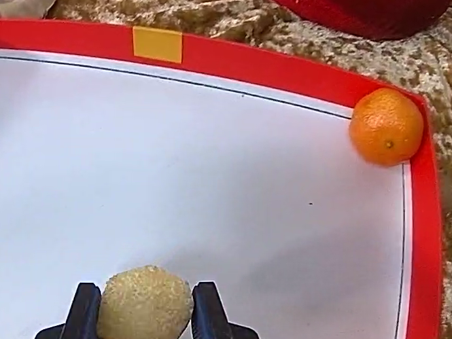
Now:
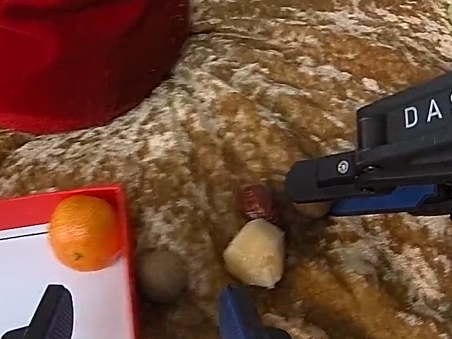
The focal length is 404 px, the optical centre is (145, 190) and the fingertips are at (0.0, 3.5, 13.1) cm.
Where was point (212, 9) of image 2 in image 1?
out of view
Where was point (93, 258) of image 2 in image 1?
[398, 153]
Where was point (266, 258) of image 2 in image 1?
out of view
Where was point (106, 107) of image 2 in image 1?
[390, 27]
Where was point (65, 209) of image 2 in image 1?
[391, 97]
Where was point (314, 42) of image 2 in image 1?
out of view
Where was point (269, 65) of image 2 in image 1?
out of view
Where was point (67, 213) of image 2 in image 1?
[395, 101]
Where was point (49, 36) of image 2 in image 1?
out of view
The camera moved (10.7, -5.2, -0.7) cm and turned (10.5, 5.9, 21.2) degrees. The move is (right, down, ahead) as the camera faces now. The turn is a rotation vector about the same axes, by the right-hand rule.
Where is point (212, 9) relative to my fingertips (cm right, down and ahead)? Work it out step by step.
In image 1: out of view, so can't triangulate
Depth ≈ 26.7 cm
Right of the camera ≈ 4.8 cm
Down from the camera ≈ -13.0 cm
Offset = (right, down, depth) − fingertips = (4.8, -13.0, 26.7) − (0.0, 3.5, 13.1) = (4.8, -16.5, 13.6) cm
Between the fingers? no
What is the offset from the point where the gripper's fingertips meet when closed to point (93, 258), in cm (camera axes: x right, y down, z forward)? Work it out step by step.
In image 1: (398, 153)
Lens distortion: too large to triangulate
Depth ≈ 17.0 cm
Right of the camera = (x − centre x) × depth / focal length = (93 − 145) × 17.0 / 404 = -2.2 cm
Down from the camera = (y − centre y) × depth / focal length = (258 − 190) × 17.0 / 404 = 2.9 cm
Offset = (right, down, depth) − fingertips = (-2.2, 2.9, 17.0) − (0.0, 3.5, 13.1) = (-2.2, -0.6, 3.9) cm
Between the fingers? no
